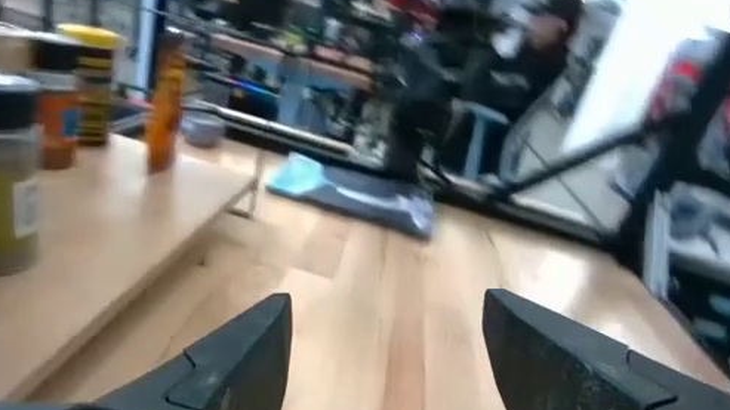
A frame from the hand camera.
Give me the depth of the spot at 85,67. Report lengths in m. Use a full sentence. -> The z-distance from the camera to the spot at 85,67 is 0.425 meters.
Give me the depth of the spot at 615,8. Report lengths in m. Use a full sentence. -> The z-distance from the camera to the spot at 615,8 is 3.698 meters.
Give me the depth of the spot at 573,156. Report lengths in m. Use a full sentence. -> The z-distance from the camera to the spot at 573,156 is 0.739 meters.
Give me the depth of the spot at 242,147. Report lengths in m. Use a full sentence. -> The z-distance from the camera to the spot at 242,147 is 0.745 meters.
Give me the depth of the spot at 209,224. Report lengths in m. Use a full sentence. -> The z-distance from the camera to the spot at 209,224 is 0.406 meters.
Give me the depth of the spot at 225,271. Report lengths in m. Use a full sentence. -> The z-distance from the camera to the spot at 225,271 is 0.419 meters.
